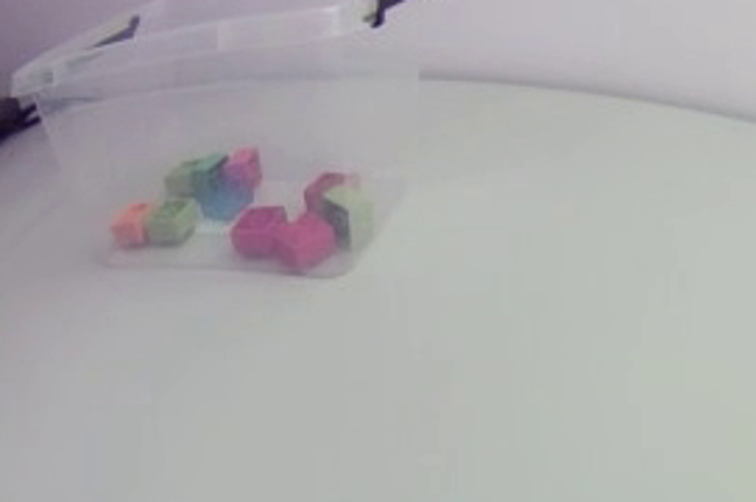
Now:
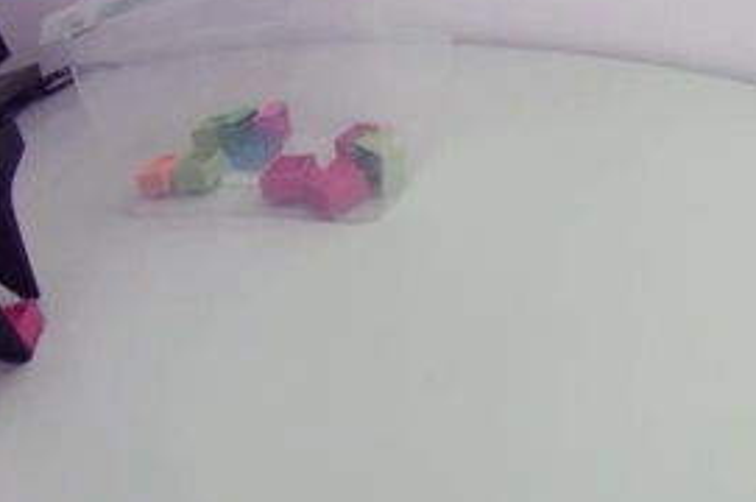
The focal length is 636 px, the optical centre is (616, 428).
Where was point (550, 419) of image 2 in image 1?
[519, 475]
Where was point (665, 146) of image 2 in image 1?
[634, 184]
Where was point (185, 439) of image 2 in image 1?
[165, 496]
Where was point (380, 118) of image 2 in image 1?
[348, 167]
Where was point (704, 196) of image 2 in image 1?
[672, 237]
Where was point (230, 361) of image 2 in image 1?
[206, 416]
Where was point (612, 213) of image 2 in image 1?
[580, 257]
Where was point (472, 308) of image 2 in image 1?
[442, 361]
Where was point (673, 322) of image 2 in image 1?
[640, 370]
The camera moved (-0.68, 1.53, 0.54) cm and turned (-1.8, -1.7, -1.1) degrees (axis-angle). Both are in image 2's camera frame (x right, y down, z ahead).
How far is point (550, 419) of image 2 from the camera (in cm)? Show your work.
Match in image 1: (519, 475)
Lens distortion: small
Without the rotation = (519, 475) rotated by (1.8, 1.7, 1.1) degrees = (538, 453)
Parallax in y = 453 - 419 = 34 px
Pixels from centre = 453 - 428 = 25 px
Depth = (focal length * move down - pixels from centre * move ahead) / parallax = (636 * 1.53 - 25 * 0.54) / 34 = (973.08 - 13.5) / 34 = 959.58 / 34 = 28.2 cm
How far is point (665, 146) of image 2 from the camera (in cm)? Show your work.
Match in image 1: (634, 184)
Lens distortion: too large to triangulate
Depth by eye ~ 47.9 cm
